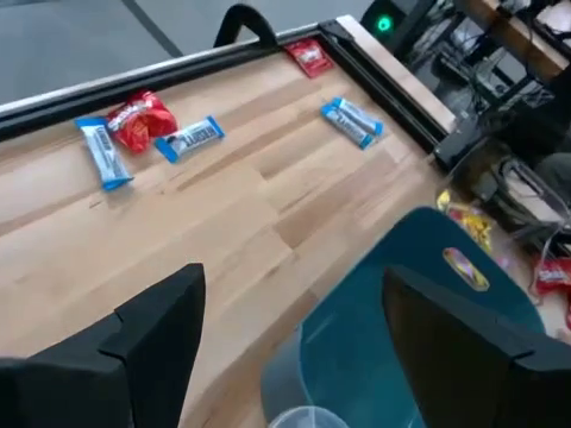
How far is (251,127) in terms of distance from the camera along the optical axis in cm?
54.7

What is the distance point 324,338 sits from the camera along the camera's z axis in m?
0.42

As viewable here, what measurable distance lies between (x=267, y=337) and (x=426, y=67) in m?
2.66

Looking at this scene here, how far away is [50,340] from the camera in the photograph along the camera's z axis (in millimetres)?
311

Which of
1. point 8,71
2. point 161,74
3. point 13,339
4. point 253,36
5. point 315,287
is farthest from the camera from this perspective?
point 8,71

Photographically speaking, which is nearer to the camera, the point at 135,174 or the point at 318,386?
the point at 318,386

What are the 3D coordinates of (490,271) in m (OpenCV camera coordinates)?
(0.223, 0.063, 0.431)

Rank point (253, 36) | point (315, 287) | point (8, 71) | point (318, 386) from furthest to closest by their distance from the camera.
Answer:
1. point (8, 71)
2. point (253, 36)
3. point (315, 287)
4. point (318, 386)

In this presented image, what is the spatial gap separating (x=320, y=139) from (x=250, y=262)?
255mm

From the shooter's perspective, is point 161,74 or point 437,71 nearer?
point 161,74

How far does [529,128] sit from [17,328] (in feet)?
2.29

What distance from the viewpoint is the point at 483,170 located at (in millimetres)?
669

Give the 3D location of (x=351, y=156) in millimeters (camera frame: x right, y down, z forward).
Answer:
(103, -91, 615)

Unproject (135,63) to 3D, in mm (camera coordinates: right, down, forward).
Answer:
(-694, -692, 1732)

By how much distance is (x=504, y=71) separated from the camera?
300.7 cm

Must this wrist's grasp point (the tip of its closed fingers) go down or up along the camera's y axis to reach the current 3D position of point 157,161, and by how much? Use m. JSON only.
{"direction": "up", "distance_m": 0.083}

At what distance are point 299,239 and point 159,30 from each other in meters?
1.88

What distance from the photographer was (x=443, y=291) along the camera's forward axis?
88 millimetres

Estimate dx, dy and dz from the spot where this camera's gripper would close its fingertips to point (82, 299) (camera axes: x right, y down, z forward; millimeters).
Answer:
(-188, 57, 228)

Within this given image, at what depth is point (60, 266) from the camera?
0.34 meters

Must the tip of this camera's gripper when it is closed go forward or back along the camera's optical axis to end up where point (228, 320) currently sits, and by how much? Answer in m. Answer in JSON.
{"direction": "forward", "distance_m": 0.280}

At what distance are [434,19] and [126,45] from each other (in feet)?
5.34

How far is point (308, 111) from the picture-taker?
0.63 meters

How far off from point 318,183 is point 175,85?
24.1 cm

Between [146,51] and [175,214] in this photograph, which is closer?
[175,214]

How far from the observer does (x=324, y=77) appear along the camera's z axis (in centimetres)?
69.8

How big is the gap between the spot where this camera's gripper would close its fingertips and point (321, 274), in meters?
0.37
